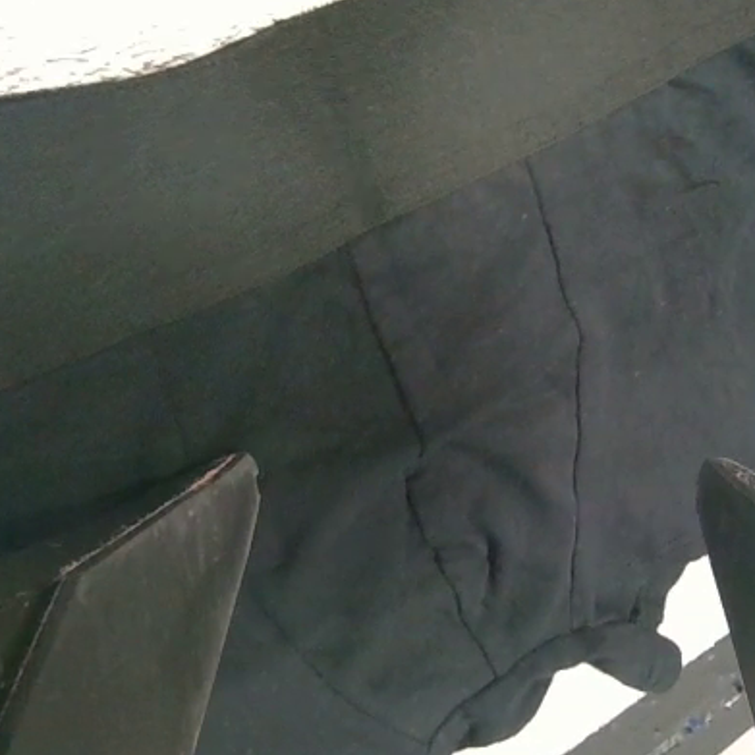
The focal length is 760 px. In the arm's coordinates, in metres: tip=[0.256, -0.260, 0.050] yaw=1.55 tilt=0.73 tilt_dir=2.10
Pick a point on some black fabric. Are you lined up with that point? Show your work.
Black fabric: at (479, 404)
Going straight down, the gripper lands at: (394, 408)
Error right in the picture: about 0.024 m
Error up in the picture: about -0.007 m
Picture right, in the arm's axes = (cos(yaw), sin(yaw)) = (cos(1.55), sin(1.55)) = (0.021, 1.000)
Picture up, in the arm's axes = (-sin(yaw), cos(yaw)) = (-1.000, 0.021)
Move = error right * picture right + error up * picture up = 0.024 * (0.021, 1.000) + (-0.007) * (-1.000, 0.021) = (0.008, 0.024) m
Target = tip + move = (0.256, -0.260) + (0.008, 0.024) = (0.264, -0.236) m
Length of the move = sqrt(0.008^2 + 0.024^2) = 0.025 m
Lined up (within 0.02 m)? 0.025 >= 0.02, so no
